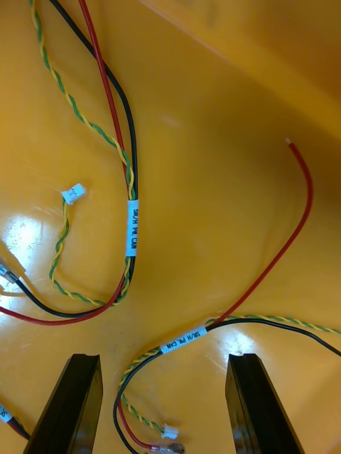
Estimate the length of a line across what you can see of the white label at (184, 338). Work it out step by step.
Physical size ≈ 2.5 cm
Endpoints: (162, 350), (205, 329)
Size in pixels = √((205 − 162)² + (350 − 329)²) = 48 px
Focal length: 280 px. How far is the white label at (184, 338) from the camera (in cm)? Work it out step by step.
Depth = focal length × physical size ÷ size in pixels = 280 × 2.5 ÷ 48 = 14.6 cm
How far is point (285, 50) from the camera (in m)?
0.103
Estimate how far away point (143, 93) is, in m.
0.105
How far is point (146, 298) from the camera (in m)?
0.132
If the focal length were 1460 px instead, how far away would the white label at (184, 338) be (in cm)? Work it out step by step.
Depth = focal length × physical size ÷ size in pixels = 1460 × 2.5 ÷ 48 = 76.0 cm
